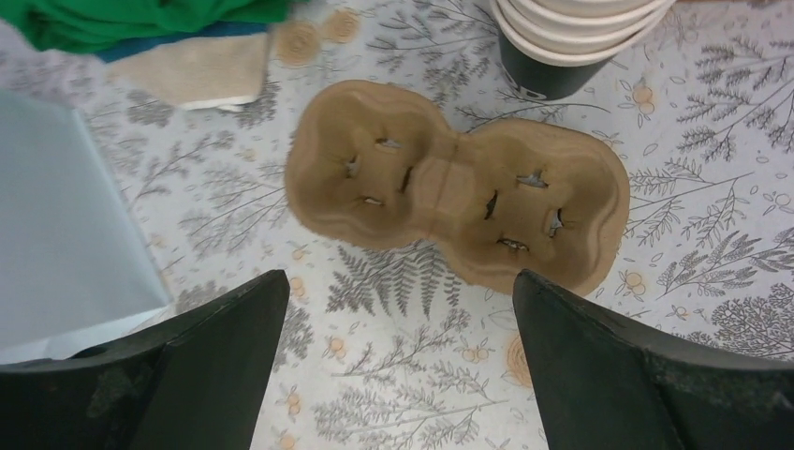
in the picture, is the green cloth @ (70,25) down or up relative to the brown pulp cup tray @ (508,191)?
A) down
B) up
B)
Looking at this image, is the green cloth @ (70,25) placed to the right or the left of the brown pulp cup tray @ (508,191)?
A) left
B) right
A)
